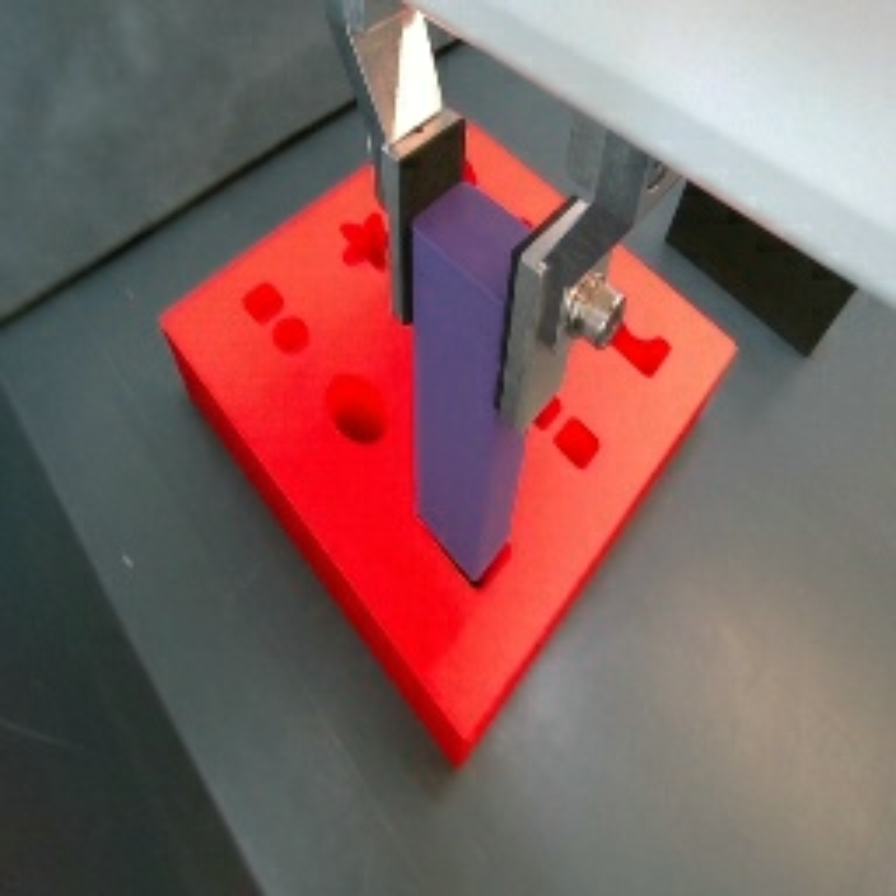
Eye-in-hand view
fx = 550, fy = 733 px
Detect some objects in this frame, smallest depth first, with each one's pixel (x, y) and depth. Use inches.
1. red board with holes: [295, 355]; 11.5 in
2. black block: [799, 299]; 14.4 in

